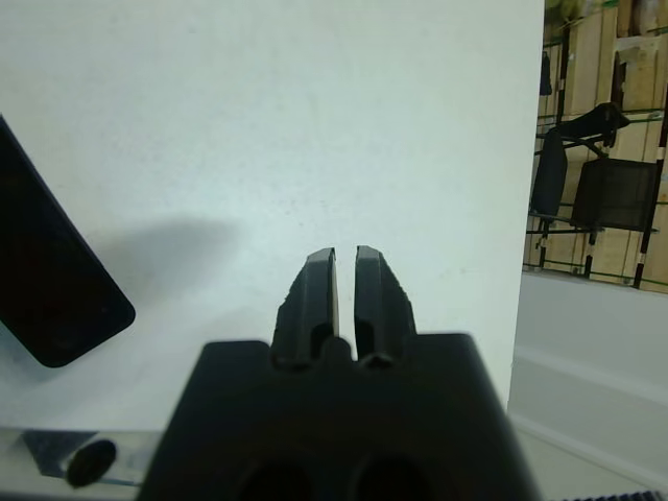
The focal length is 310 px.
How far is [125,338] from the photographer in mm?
126

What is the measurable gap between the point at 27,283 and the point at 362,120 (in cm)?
18.2

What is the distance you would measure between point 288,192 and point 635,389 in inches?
97.29

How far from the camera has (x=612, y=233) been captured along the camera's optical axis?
1856mm

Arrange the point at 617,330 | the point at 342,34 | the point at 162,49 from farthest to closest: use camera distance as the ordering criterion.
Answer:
the point at 617,330
the point at 342,34
the point at 162,49

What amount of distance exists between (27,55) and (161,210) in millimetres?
61

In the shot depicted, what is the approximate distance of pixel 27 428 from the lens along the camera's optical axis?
0.353ft

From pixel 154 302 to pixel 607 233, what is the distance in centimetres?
243.1

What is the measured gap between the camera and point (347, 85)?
0.18m

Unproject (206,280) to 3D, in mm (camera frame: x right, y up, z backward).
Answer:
(-65, -6, -145)

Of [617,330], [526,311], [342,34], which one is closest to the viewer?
[342,34]

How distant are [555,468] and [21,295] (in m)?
2.77

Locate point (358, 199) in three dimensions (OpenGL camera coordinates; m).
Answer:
(0.010, 0.046, -0.208)

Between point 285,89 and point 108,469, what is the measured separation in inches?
7.57

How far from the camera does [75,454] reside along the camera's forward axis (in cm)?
12.0

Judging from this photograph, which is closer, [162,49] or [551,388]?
[162,49]

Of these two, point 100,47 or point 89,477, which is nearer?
point 100,47

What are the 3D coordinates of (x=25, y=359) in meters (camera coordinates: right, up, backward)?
(-0.111, -0.032, -0.105)

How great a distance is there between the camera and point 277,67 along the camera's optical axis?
15.1cm

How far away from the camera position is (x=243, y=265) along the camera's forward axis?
15.8 centimetres

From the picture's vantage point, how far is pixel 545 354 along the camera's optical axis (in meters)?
2.07

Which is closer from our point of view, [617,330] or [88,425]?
[88,425]

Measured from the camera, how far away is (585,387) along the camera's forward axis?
1.93m
